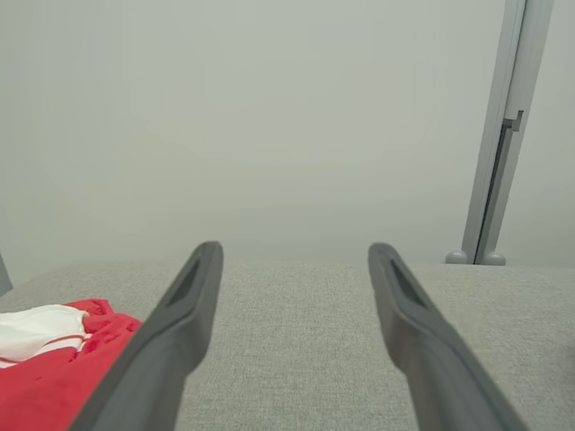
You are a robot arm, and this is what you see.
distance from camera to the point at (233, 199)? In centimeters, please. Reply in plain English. The distance from the camera to the point at (233, 199) is 72 centimeters.
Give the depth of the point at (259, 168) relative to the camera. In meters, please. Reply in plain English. From the viewpoint of this photo, the point at (259, 168) is 0.69 meters away.
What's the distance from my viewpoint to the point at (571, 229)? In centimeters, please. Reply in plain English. The camera sees the point at (571, 229) at a depth of 67 centimeters.
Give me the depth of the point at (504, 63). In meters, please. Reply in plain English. Seen from the camera, the point at (504, 63) lies at a depth of 0.59 meters.
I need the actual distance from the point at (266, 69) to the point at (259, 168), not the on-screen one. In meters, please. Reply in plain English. Straight-line distance, the point at (266, 69) to the point at (259, 168): 0.17 meters.
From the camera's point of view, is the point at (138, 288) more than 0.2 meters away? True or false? True
